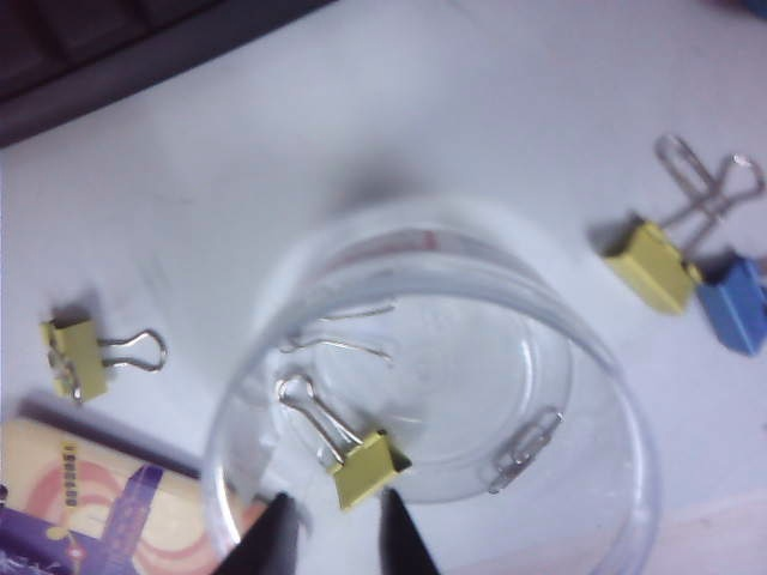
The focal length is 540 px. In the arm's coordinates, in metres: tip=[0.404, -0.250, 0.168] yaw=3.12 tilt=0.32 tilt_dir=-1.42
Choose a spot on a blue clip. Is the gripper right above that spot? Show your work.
Blue clip: at (734, 302)
Going straight down, the gripper lands at: (380, 357)
Error right in the image ≈ 0.103 m
Error up in the image ≈ 0.024 m
Image right, in the arm's axes = (cos(yaw), sin(yaw)) = (cos(3.12), sin(3.12)) = (-1.000, 0.022)
Image up, in the arm's axes = (-sin(yaw), cos(yaw)) = (-0.022, -1.000)
Move = error right * image right + error up * image up = 0.103 * (-1.000, 0.022) + 0.024 * (-0.022, -1.000) = (-0.104, -0.022) m
Goal = tip + move = (0.404, -0.250) + (-0.104, -0.022) = (0.300, -0.272) m
Distance to move = sqrt((-0.104)^2 + (-0.022)^2) = 0.106 m
Lined up (within 0.02 m)? 0.106 >= 0.02, so no
